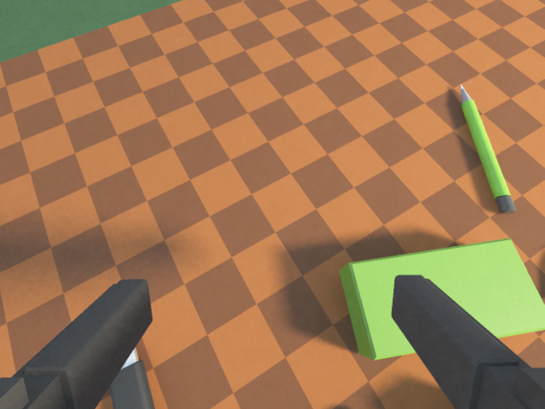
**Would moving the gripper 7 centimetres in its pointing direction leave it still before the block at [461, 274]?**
No

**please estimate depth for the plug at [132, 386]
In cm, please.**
Roughly 13.7 centimetres from the viewpoint.

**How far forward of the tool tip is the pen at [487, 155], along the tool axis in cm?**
10.4 centimetres.

